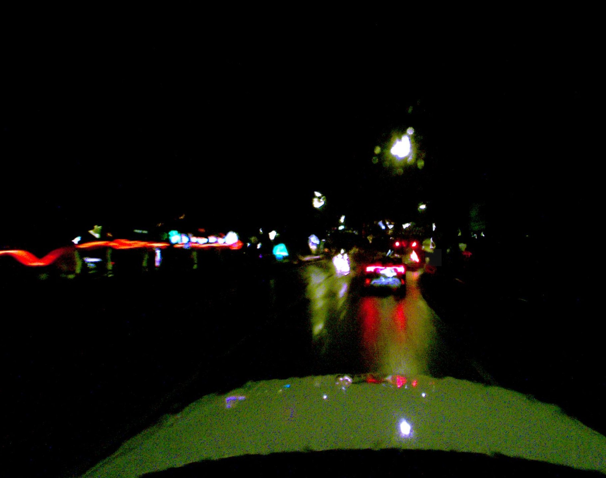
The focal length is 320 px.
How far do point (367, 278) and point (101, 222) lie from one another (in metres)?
13.2

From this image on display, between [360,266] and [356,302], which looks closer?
[356,302]

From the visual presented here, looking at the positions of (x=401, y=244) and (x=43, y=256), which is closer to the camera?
(x=401, y=244)

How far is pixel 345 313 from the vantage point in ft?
27.0

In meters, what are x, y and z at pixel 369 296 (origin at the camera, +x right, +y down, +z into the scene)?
(2.57, 2.19, 12.21)

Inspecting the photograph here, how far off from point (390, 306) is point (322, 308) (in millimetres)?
3849

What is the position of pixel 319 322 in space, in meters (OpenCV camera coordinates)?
(0.37, 1.85, 7.24)

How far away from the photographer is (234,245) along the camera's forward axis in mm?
49018

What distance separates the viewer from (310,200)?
1759 inches

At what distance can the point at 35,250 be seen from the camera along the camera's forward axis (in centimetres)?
3784

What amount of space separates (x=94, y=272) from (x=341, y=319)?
46.9 feet

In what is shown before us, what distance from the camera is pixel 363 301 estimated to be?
1035 cm

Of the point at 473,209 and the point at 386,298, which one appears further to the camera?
the point at 386,298

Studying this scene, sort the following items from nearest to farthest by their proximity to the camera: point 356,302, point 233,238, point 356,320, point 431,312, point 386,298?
point 356,320 → point 431,312 → point 356,302 → point 386,298 → point 233,238

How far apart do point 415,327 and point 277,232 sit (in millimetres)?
33813

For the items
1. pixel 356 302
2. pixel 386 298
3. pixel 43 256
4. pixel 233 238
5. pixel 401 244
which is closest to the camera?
pixel 356 302

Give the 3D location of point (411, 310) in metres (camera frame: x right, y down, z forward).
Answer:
(3.00, 1.97, 8.57)

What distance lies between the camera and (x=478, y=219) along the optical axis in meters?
8.78

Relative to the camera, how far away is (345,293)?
12.3 m

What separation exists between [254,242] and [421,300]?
60.9 ft

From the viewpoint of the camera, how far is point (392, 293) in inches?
476

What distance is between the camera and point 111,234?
17.5 meters

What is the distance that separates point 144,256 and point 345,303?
157 ft
